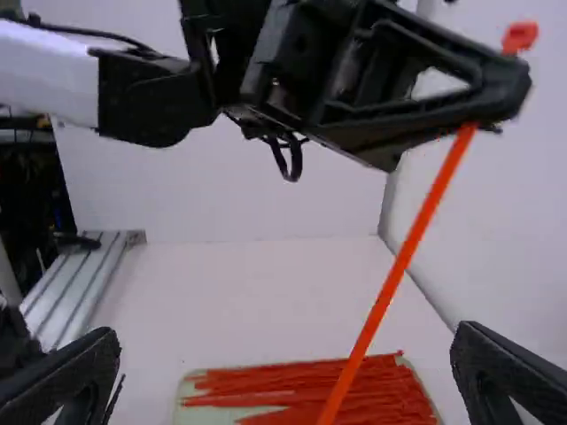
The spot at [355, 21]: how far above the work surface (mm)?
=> 479 mm
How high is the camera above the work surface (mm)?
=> 468 mm
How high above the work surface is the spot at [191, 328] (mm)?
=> 0 mm
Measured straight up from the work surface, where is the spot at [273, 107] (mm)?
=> 440 mm
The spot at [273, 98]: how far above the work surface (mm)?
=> 444 mm
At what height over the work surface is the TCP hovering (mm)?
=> 395 mm
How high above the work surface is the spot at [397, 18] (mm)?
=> 481 mm
